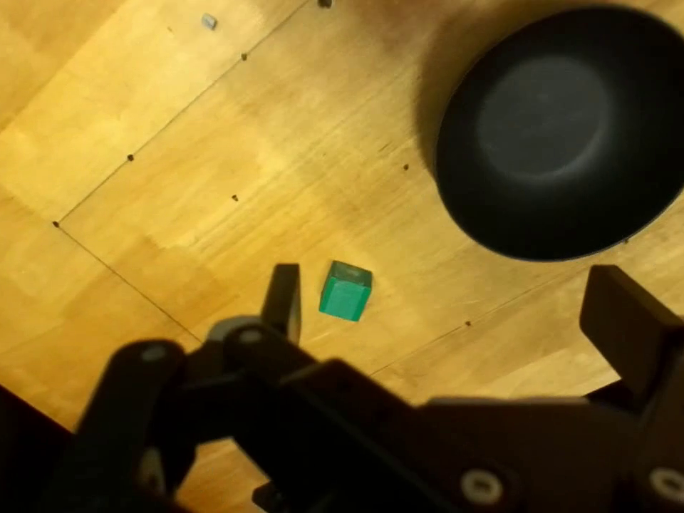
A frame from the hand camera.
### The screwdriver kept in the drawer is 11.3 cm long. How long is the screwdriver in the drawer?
The screwdriver is 11.3 cm long.

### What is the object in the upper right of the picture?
A black bowl

### Camera distance of the bowl located at (566, 138)?
39.3 cm

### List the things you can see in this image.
A green block, a black bowl, a wooden surface, a small grey bit and parts of a dark gripper.

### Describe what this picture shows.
A robot gripper is held over a wooden surface with a small green block and a black bowl on it.

